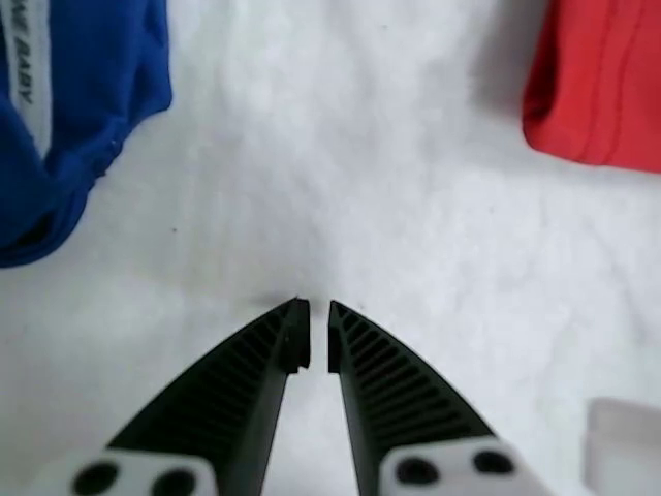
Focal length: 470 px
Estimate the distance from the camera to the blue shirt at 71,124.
9.9 cm

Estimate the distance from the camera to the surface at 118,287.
12.9 cm

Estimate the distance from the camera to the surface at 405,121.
11.3 cm

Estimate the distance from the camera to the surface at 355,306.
12.9 cm

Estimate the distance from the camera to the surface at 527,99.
10.1 cm

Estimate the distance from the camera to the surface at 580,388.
13.5 cm

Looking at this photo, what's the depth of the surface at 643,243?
12.1 cm

